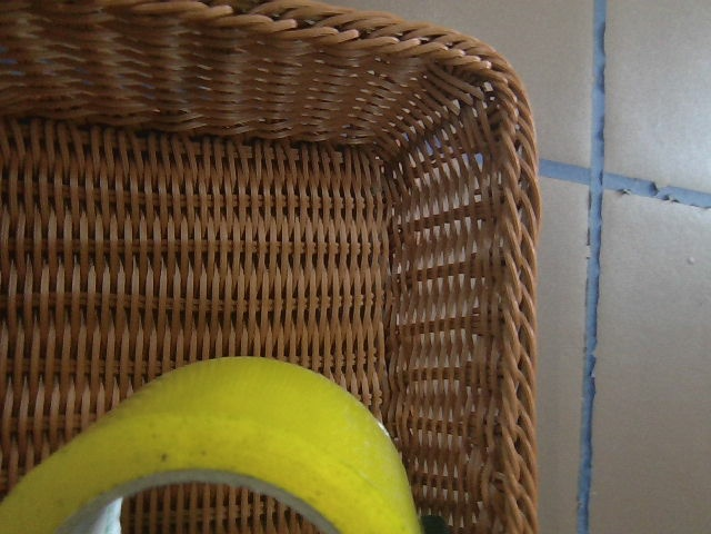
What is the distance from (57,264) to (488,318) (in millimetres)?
170

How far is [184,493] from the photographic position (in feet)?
0.695

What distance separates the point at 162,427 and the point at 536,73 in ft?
0.896

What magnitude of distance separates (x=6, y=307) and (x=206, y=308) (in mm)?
72

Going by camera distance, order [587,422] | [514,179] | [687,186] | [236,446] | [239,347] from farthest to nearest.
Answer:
[687,186] → [587,422] → [239,347] → [514,179] → [236,446]

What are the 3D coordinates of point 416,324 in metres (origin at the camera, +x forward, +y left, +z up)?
(0.232, -0.027, -0.024)

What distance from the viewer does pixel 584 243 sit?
30.1cm

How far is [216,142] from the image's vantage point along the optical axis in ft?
0.722

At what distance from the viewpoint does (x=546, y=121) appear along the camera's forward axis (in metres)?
0.294

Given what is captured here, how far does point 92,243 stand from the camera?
7.94 inches

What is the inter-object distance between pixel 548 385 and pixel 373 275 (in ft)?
0.408

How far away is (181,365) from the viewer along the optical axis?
21.0cm

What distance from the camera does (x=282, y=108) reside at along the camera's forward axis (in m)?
0.208

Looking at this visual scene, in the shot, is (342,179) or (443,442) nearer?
(443,442)

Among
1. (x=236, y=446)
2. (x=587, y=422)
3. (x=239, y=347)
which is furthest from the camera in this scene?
(x=587, y=422)

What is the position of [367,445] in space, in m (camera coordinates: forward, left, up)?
(0.129, -0.003, -0.044)

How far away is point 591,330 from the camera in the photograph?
0.300m

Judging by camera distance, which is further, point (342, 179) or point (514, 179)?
point (342, 179)

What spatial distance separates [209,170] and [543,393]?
0.210 meters

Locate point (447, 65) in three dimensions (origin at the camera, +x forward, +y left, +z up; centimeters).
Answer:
(19.6, -3.5, 7.8)

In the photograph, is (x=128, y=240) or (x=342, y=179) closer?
(x=128, y=240)

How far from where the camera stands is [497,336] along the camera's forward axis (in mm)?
205

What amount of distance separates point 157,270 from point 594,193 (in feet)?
0.806
